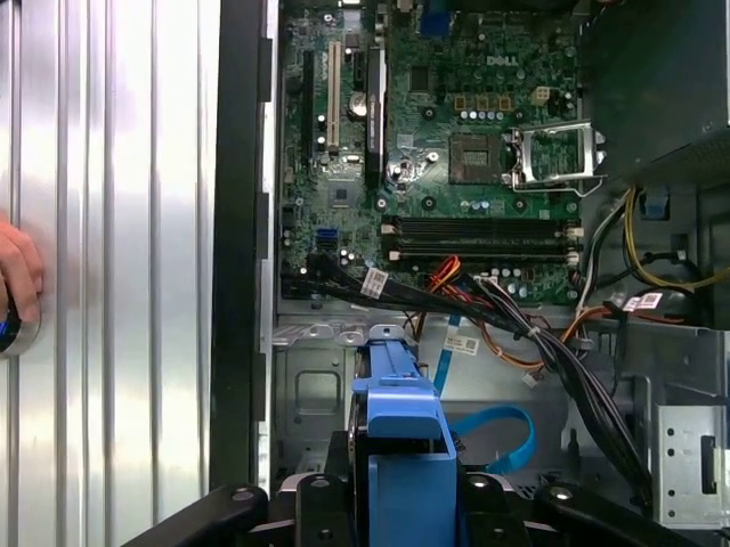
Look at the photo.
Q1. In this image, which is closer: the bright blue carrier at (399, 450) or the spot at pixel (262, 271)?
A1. The bright blue carrier at (399, 450).

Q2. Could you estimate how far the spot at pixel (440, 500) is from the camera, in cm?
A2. 11 cm.

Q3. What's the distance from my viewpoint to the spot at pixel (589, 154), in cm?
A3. 36 cm.

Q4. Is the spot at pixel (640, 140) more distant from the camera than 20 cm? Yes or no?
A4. Yes.

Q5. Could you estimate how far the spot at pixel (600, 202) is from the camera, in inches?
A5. 15 in.

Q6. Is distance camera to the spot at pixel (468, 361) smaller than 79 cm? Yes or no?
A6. Yes.

